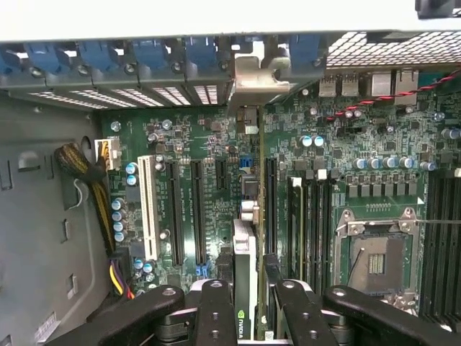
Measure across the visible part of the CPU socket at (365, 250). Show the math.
Real size ≈ 7.7 cm
Endpoints: (335, 249), (417, 253)
Size in the image = √((417 - 335)² + (253 - 249)²) = 82 px
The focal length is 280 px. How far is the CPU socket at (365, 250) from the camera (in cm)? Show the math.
Distance from the camera = focal length × real size / size in the image = 280 × 7.7 / 82 = 26.3 cm
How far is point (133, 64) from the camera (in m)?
0.12
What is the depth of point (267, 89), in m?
0.13
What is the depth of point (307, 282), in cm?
25.2
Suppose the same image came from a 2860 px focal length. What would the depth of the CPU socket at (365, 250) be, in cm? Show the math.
Distance from the camera = focal length × real size / size in the image = 2860 × 7.7 / 82 = 268.6 cm
